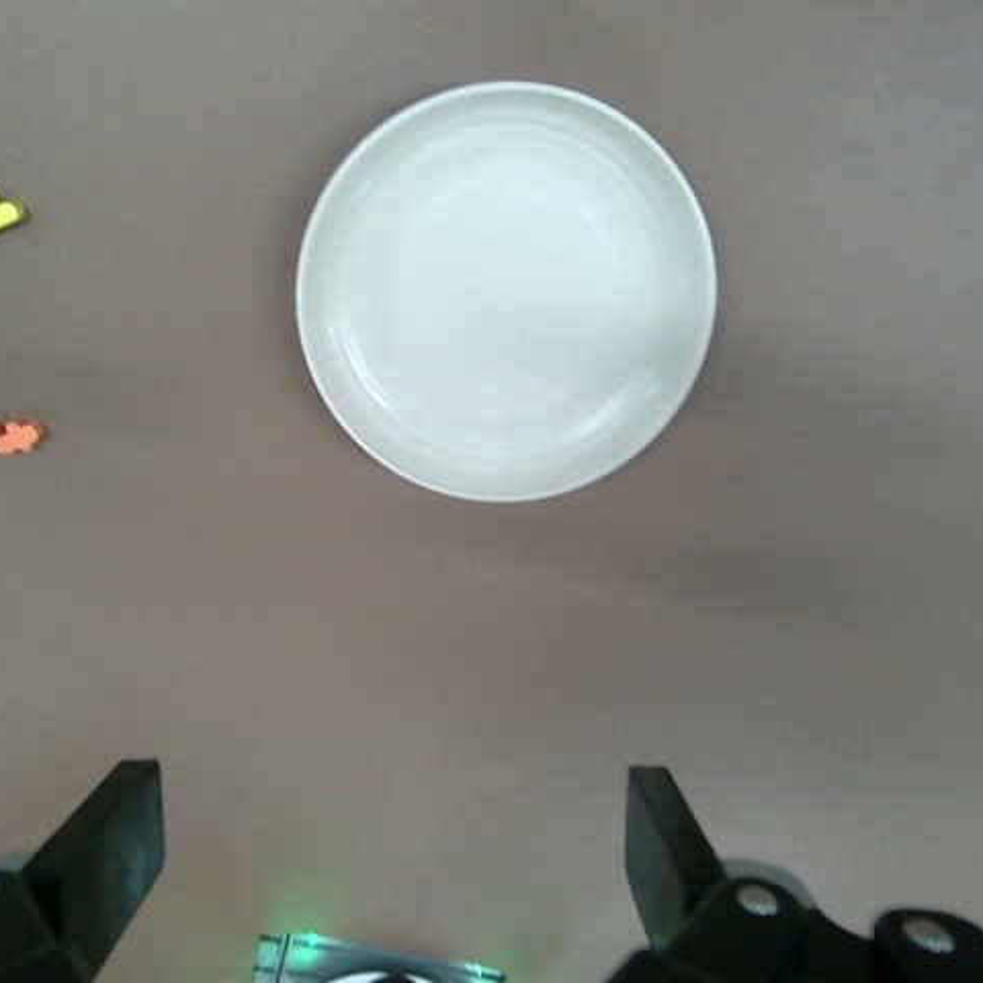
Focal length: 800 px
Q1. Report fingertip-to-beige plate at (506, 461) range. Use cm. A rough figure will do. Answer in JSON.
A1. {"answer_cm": 27}

